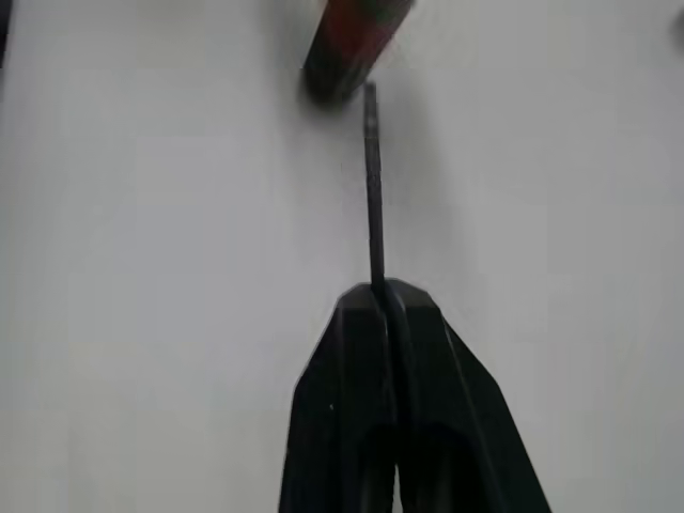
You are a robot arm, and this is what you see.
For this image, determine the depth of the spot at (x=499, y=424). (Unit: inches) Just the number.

2.3

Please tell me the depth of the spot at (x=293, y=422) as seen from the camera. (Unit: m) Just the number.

0.061

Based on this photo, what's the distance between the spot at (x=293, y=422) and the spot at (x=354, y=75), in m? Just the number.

0.193

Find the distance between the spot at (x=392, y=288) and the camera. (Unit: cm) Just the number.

8.5

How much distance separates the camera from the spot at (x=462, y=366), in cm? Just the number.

6.6

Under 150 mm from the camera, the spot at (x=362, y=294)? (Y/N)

Y

